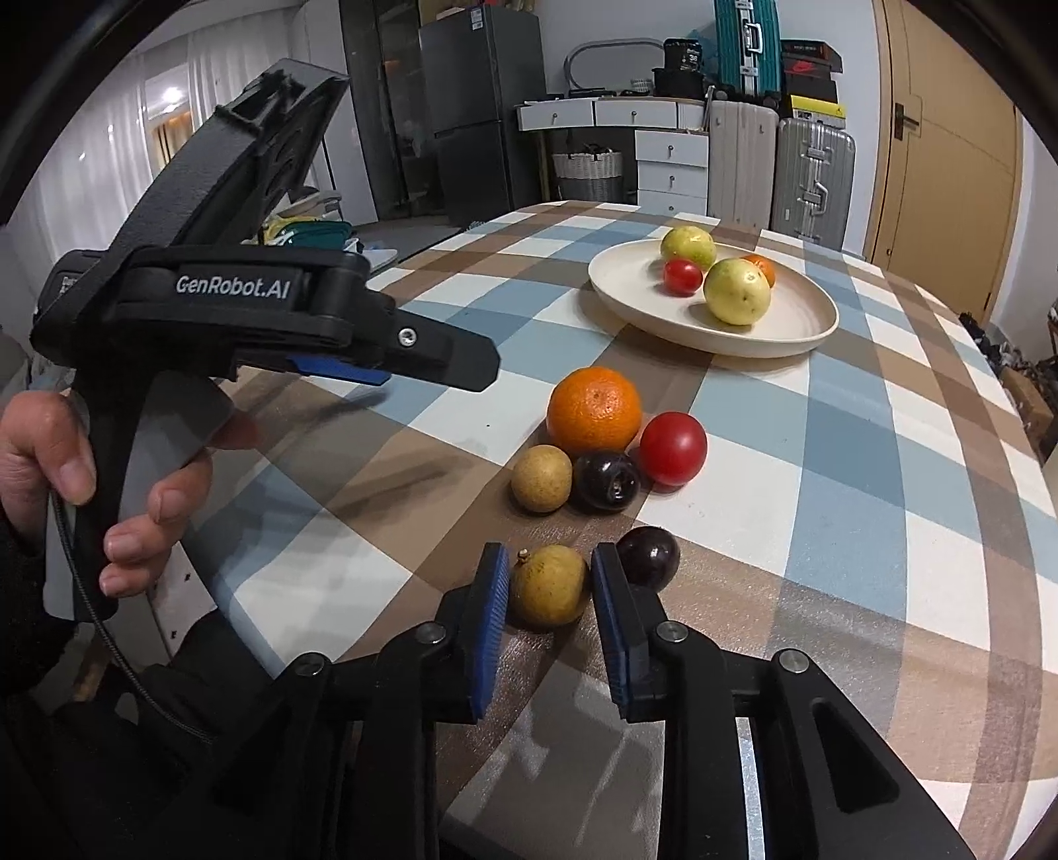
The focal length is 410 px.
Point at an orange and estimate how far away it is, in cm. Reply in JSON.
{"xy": [593, 410], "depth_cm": 18.0}
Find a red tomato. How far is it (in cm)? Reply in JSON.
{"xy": [674, 440], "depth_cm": 17.3}
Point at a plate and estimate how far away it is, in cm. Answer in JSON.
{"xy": [799, 321], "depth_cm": 29.1}
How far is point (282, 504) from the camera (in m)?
0.20
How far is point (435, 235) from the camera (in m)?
2.31
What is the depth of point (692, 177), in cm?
160.0
